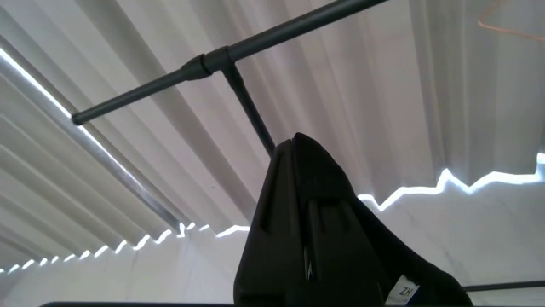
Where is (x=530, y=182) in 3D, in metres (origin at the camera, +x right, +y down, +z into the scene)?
(1.103, 0.107, 1.167)

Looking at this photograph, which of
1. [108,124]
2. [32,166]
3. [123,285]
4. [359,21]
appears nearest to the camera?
[359,21]

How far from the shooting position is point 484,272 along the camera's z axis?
40.38 inches

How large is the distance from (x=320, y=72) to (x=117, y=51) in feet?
2.421

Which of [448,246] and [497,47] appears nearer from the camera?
[497,47]

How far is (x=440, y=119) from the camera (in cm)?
107.8

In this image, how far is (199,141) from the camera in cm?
126.8

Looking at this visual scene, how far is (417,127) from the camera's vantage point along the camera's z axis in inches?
43.35

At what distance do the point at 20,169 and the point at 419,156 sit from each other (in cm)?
201.1

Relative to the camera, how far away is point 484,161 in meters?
1.172

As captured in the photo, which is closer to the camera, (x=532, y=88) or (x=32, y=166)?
(x=532, y=88)

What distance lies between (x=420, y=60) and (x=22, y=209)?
7.533 feet

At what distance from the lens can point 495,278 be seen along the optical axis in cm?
100.0

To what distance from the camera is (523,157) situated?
1128mm

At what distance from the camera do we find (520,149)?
110.9cm

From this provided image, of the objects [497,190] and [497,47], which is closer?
[497,47]

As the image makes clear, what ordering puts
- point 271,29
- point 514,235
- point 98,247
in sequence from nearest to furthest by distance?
1. point 271,29
2. point 514,235
3. point 98,247

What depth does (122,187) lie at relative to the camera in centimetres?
158.1

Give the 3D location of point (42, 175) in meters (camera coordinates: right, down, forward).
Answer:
(-1.262, 0.102, 1.502)

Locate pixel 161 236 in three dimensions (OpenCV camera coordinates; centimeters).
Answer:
(-73.8, 53.8, 185.2)

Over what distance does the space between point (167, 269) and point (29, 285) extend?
1319 millimetres

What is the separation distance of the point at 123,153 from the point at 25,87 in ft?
1.556

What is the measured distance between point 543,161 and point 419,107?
2.040 ft
